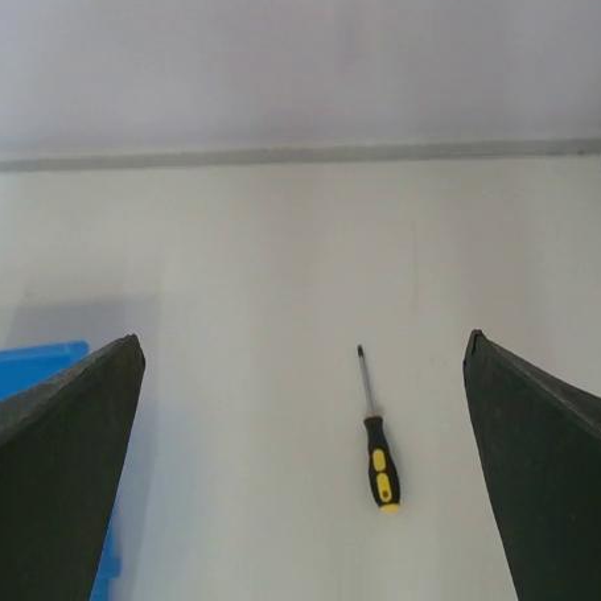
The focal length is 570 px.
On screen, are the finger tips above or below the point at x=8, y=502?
The finger tips appear above the point at x=8, y=502 in the image.
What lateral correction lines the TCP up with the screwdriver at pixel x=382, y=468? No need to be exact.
Around 0.07 m right.
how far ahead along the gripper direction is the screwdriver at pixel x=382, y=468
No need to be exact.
0.10 m more.
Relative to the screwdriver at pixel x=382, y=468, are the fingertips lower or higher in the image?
In the image, the fingertips appear higher than the screwdriver at pixel x=382, y=468.
